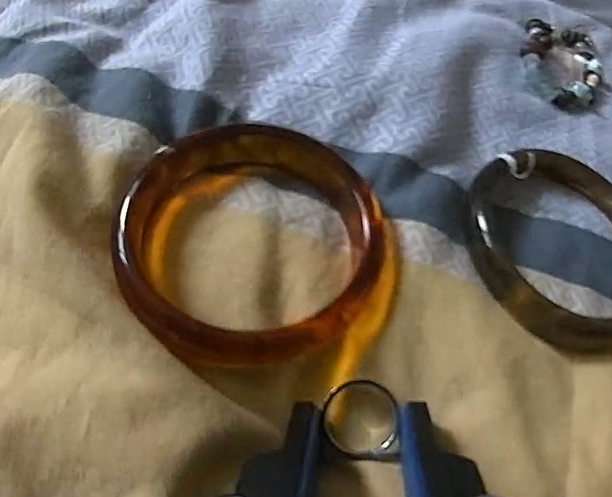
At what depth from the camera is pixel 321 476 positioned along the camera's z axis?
0.334 feet

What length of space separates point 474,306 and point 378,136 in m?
0.065

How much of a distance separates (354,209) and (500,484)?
85mm

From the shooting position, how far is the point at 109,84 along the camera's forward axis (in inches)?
6.06

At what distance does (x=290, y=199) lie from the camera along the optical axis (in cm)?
14.3

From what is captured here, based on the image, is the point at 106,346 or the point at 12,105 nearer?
the point at 106,346

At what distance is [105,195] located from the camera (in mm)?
131

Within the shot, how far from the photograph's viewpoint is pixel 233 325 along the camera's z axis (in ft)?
0.393

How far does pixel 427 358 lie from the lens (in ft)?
0.398

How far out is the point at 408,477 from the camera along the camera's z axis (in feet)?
0.291

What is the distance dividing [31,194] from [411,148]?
122 millimetres

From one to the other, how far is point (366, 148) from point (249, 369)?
0.081 m

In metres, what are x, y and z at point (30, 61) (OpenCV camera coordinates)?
(-0.106, -0.072, 0.156)

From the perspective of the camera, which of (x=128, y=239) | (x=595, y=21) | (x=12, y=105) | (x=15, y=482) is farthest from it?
(x=595, y=21)

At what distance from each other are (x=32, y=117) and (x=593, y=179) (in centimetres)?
20.2

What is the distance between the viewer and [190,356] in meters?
0.113

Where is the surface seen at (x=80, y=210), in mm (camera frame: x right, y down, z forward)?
(-63, -11, 127)

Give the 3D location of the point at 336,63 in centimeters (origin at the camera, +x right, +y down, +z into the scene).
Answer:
(1.0, -7.0, 17.5)

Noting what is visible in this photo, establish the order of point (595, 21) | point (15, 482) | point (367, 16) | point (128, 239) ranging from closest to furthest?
1. point (15, 482)
2. point (128, 239)
3. point (367, 16)
4. point (595, 21)

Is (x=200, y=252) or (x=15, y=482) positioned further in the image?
(x=200, y=252)

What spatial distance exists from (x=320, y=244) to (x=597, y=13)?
0.278 meters

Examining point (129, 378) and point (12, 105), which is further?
point (12, 105)

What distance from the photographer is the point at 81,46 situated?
16.3cm
